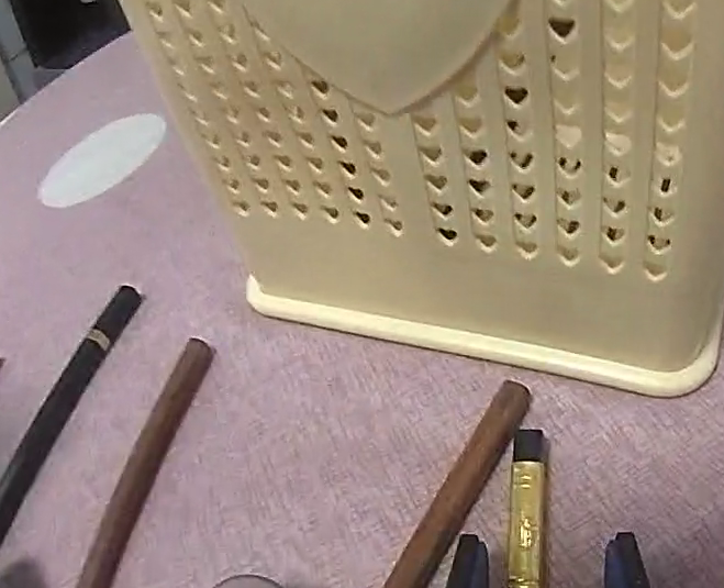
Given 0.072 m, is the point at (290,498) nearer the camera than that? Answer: Nope.
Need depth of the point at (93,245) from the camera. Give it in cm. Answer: 25.4 cm.
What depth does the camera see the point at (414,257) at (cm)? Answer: 15.5 cm.
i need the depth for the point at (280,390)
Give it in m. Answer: 0.177 m.
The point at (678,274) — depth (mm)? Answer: 122 mm.
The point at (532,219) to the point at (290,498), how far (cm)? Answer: 8.3 cm.
